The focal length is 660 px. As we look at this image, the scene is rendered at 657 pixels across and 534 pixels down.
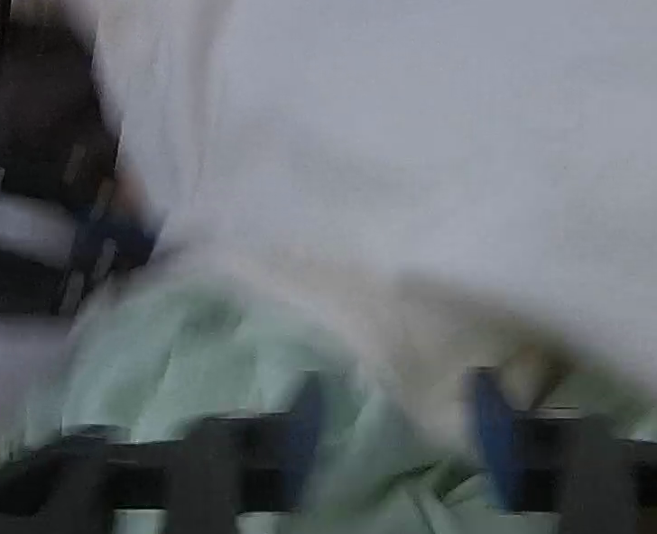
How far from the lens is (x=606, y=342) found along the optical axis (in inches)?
8.29

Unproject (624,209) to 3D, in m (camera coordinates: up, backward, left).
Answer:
(0.019, -0.217, -0.102)

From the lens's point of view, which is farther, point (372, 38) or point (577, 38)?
point (372, 38)

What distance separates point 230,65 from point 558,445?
1.250 ft

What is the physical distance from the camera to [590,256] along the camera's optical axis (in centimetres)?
22.1

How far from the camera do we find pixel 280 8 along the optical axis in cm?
41.4

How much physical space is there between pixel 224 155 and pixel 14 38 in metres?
0.369

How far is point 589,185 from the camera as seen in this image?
0.229 meters

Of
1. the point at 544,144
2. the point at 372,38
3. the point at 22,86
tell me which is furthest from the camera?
the point at 22,86

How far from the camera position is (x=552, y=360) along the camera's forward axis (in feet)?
0.742

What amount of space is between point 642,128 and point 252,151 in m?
0.218

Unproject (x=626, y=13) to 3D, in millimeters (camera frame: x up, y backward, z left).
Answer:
(102, -241, -120)

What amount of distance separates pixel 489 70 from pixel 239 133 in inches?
6.43

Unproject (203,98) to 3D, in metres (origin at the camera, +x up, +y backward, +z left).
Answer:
(0.109, -0.432, 0.084)

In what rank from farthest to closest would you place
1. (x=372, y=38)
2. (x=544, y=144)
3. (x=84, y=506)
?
(x=372, y=38)
(x=544, y=144)
(x=84, y=506)

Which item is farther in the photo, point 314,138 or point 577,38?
point 314,138

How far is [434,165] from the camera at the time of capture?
281mm

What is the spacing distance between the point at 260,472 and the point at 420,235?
19.1 centimetres

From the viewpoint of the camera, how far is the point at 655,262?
20.7 centimetres

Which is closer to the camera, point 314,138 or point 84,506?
point 84,506

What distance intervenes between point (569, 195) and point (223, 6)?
330 millimetres

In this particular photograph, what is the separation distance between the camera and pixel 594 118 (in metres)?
0.237

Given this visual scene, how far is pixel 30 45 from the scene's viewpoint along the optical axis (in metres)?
0.599
